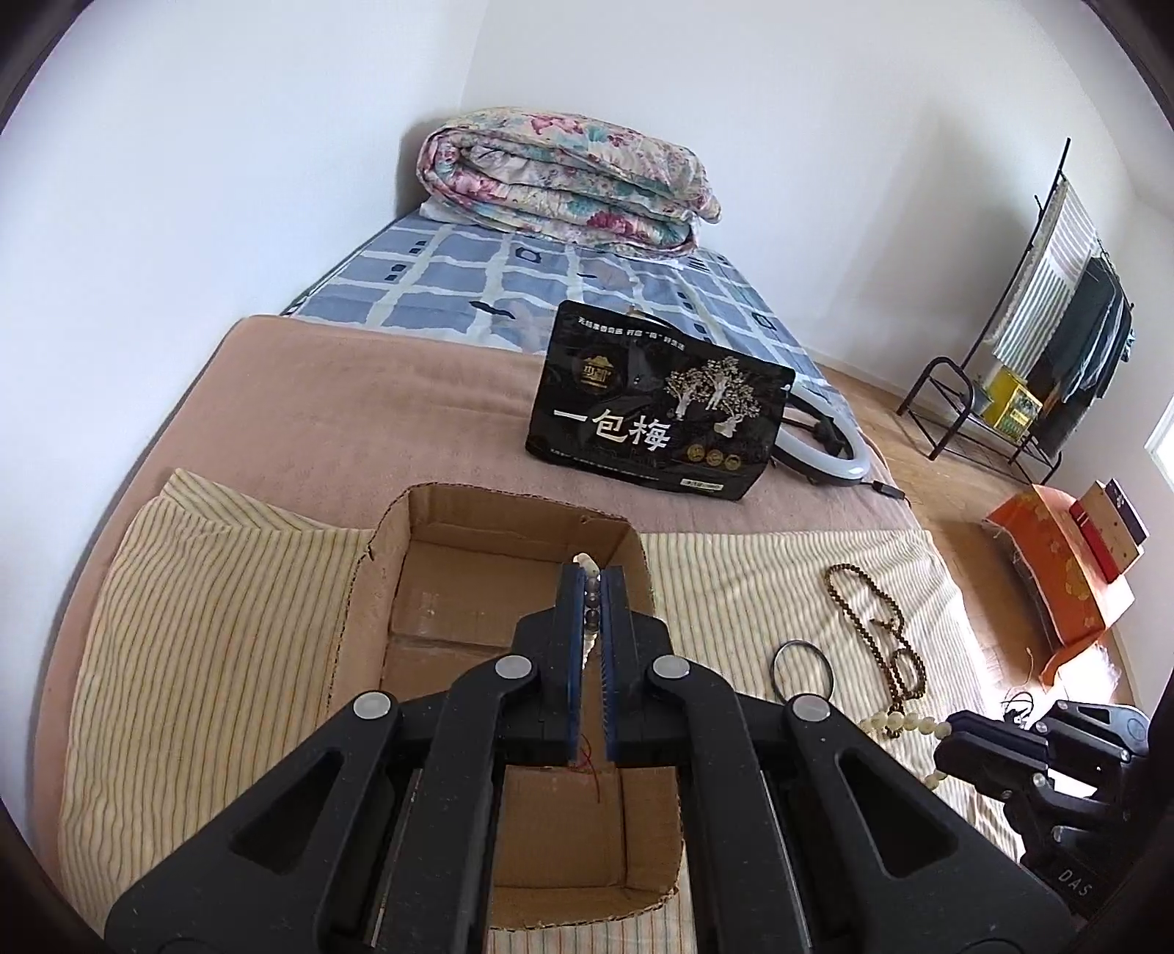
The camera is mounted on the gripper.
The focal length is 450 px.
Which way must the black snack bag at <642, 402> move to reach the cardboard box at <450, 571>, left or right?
Left.

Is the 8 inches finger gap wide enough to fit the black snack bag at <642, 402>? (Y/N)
Y.

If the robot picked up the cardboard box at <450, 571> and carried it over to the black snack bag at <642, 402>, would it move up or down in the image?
Up.

